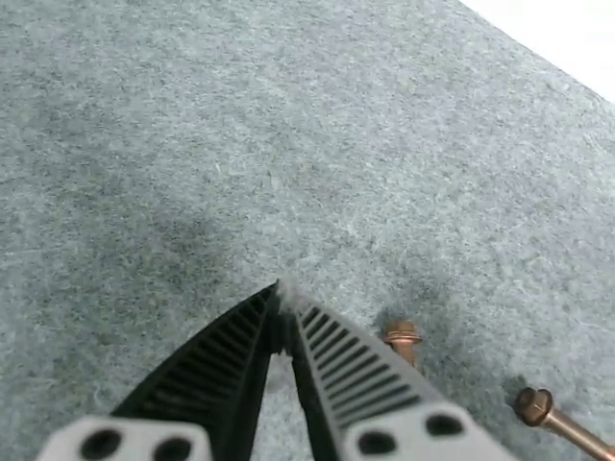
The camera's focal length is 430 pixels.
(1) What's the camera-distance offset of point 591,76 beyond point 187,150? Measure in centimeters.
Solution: 14.8 cm
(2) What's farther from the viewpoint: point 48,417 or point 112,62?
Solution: Point 112,62
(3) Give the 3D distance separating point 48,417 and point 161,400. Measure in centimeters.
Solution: 12.0 cm
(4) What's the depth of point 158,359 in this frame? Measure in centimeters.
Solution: 18.9 cm
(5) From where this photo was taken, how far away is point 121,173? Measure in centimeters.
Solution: 23.1 cm
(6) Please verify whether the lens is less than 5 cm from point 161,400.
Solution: No
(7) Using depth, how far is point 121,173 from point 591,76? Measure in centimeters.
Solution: 40.9 cm
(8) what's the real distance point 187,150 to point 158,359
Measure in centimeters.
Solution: 11.8 cm
